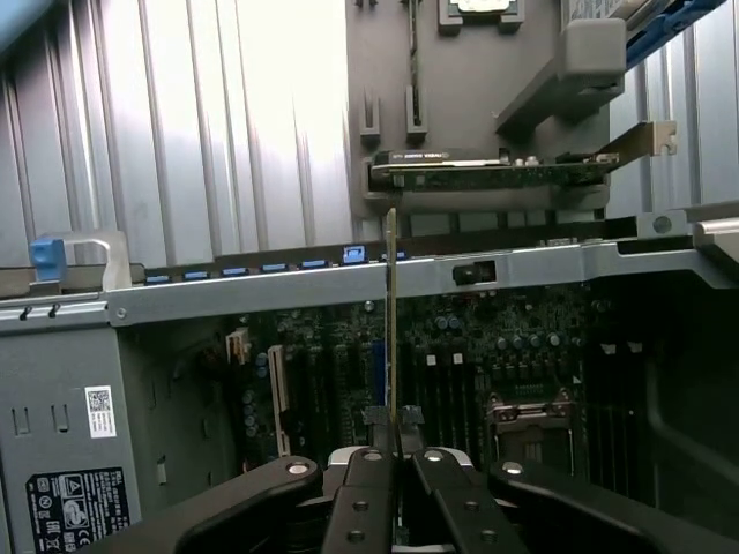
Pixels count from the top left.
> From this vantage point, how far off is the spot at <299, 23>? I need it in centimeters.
36.8 cm
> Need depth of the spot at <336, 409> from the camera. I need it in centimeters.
36.6 cm
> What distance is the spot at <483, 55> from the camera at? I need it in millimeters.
357 mm
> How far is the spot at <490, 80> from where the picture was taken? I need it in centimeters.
35.8 cm
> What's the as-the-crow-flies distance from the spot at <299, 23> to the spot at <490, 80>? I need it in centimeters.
16.1 cm
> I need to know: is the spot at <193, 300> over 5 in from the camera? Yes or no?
yes
